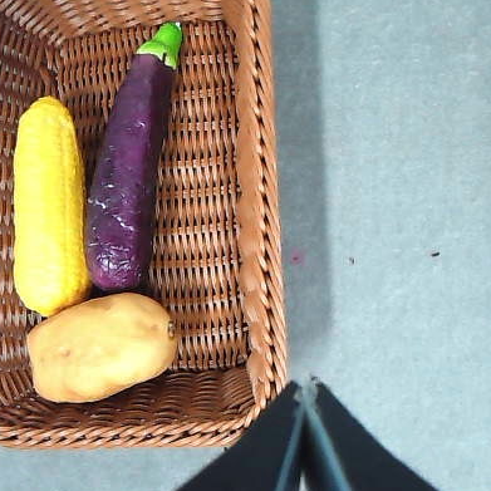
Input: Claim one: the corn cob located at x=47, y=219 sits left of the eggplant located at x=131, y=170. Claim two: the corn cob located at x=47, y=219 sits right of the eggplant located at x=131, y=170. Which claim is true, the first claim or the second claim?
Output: the first claim
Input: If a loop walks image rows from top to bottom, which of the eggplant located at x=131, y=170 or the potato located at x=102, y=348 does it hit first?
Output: the eggplant
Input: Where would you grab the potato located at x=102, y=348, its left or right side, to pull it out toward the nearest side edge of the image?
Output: left
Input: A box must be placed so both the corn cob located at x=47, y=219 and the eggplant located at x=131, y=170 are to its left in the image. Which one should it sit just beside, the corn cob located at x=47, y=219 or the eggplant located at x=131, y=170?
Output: the eggplant
